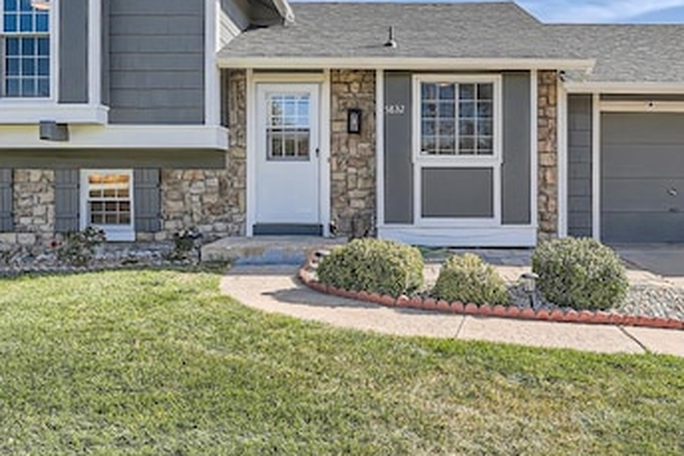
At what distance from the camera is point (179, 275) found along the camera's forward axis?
7023mm

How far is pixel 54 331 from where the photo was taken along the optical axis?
4.93 metres

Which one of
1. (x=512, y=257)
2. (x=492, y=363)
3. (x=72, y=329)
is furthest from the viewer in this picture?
(x=512, y=257)

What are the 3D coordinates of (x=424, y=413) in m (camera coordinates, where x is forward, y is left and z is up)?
(3.47, -0.46, -0.99)

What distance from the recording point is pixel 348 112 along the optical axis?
8.94 metres

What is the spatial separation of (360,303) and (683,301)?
3.11 meters

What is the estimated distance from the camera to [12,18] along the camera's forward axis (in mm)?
8202

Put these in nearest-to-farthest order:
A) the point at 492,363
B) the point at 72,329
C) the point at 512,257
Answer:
the point at 492,363
the point at 72,329
the point at 512,257

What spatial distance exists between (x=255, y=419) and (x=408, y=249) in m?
3.18

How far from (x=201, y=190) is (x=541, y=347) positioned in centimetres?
603

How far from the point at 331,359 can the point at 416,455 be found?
4.09 feet

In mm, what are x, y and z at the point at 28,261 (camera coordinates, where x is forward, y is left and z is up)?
(8886, 4239, -415)

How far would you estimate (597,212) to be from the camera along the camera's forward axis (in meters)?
9.43

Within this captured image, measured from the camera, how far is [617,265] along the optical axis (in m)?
5.55

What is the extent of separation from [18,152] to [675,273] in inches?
352

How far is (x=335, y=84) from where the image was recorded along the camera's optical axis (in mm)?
8966

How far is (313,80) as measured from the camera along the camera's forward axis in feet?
29.4

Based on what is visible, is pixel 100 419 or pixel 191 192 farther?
pixel 191 192

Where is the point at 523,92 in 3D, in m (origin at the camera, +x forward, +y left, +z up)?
(8.53, -2.63, 1.95)

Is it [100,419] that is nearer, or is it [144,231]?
[100,419]

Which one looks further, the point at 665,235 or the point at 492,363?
the point at 665,235

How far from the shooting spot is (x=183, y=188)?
9.20 meters

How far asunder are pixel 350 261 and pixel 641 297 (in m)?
2.89
